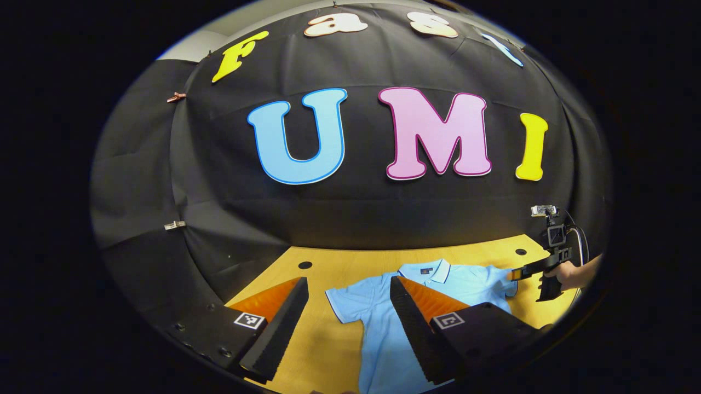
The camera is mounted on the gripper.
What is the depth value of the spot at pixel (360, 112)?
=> About 43.0 cm.
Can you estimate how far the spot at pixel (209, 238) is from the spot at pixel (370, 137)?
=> About 75.6 cm.
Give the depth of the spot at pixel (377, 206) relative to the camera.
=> About 53.8 cm.
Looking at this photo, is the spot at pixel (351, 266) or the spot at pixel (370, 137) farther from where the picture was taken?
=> The spot at pixel (351, 266).
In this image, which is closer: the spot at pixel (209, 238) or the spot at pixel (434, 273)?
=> The spot at pixel (434, 273).
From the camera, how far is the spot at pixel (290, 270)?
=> About 53.8 cm.
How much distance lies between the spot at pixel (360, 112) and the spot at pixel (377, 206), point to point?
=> About 31.8 cm.
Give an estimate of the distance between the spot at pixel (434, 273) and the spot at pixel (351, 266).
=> About 27.2 cm.
